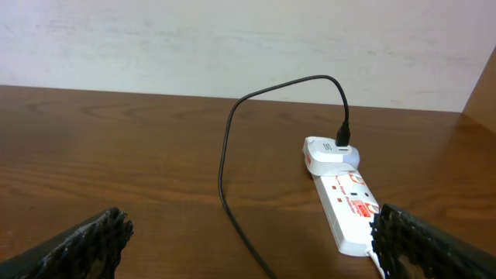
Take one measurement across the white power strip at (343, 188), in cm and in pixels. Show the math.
Physical span ~ 15.8 cm
Opposite edges: (324, 138), (369, 256)
Apparent span = sqrt((369 - 324)**2 + (256 - 138)**2) = 126 px
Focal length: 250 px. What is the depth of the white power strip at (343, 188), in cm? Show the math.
Depth = focal length * physical span / apparent span = 250 * 15.8 / 126 = 31.3 cm
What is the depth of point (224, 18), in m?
0.516
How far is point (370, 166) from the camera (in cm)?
40.4
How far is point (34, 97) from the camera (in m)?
0.554
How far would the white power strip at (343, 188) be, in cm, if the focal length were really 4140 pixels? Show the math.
Depth = focal length * physical span / apparent span = 4140 * 15.8 / 126 = 519.1 cm
